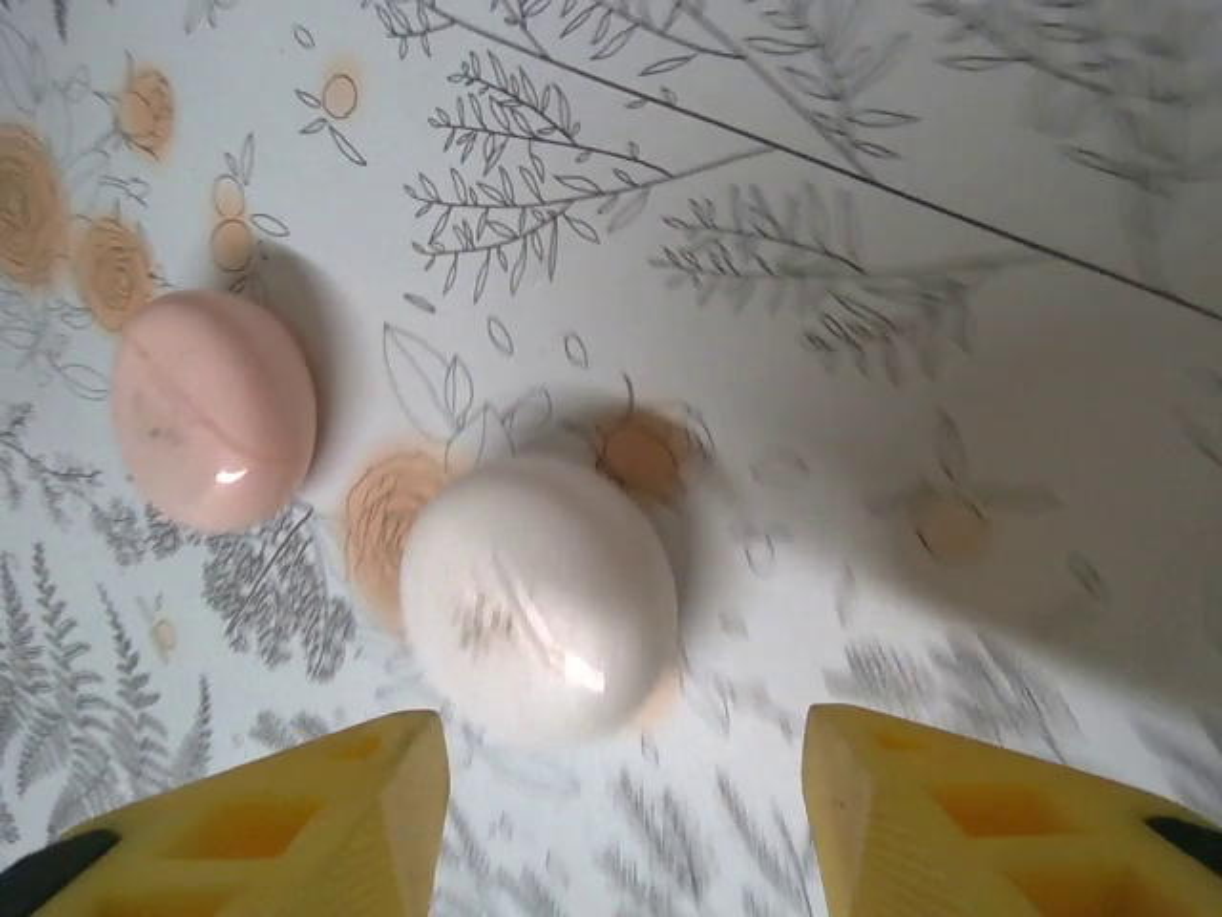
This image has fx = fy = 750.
Prompt: How far does the camera sit from the desk at (993,230)? Answer in meters. Answer in JSON.
Response: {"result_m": 0.10}

Prompt: How wide is the cream-white disc at (539,619) from the gripper's point of view? Answer in meters. Answer in JSON.
Response: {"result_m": 0.05}

Prompt: How far off is the pink disc at (212,405) from whoever took this picture? Answer in meters. Answer in JSON.
Response: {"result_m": 0.14}

